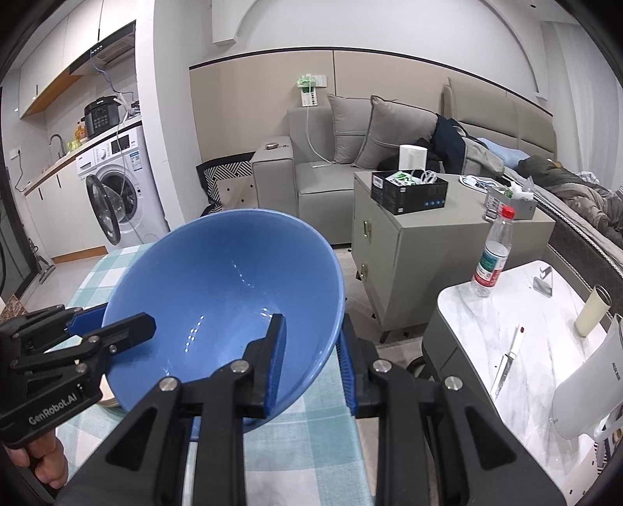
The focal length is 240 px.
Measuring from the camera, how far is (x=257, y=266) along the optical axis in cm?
19.5

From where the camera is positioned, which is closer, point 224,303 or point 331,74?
point 224,303

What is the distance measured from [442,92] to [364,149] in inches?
42.56

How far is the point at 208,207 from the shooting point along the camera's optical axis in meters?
1.717

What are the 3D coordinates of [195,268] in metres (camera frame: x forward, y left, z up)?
(0.190, 0.098, -0.009)

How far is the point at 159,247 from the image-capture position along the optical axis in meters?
0.171

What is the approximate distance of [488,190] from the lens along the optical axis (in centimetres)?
55.5

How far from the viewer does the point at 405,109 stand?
1022 millimetres

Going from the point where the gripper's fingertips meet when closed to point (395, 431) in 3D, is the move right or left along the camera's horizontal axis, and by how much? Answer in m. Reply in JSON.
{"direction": "right", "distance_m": 0.021}

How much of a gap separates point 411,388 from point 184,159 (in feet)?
5.463

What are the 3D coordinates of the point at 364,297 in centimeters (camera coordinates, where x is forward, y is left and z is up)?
(100.9, -24.1, -16.7)

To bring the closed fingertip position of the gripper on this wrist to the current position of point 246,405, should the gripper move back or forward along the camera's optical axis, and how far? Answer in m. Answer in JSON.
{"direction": "back", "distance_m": 0.064}

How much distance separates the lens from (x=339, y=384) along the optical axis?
0.279 meters

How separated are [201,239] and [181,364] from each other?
10.6 cm

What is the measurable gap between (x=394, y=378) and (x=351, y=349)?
0.084 feet

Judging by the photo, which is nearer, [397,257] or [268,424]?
[268,424]

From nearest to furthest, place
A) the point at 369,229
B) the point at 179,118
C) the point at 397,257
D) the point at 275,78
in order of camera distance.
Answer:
the point at 397,257 < the point at 369,229 < the point at 179,118 < the point at 275,78

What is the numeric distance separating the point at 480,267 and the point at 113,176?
5.859 feet

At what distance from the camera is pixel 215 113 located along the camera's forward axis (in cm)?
142.1

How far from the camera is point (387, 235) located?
23.62 inches

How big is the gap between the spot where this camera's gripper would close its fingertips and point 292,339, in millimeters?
43

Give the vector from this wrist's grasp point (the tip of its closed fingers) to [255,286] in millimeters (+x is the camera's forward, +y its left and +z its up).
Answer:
(69, 47, 13)

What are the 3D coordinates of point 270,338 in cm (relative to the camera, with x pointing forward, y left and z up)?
(10.0, 1.7, -3.5)

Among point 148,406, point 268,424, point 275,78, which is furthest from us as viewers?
point 275,78

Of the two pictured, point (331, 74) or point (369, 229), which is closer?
point (369, 229)

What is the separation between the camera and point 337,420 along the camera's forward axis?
23.8cm

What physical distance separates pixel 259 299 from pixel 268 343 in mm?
104
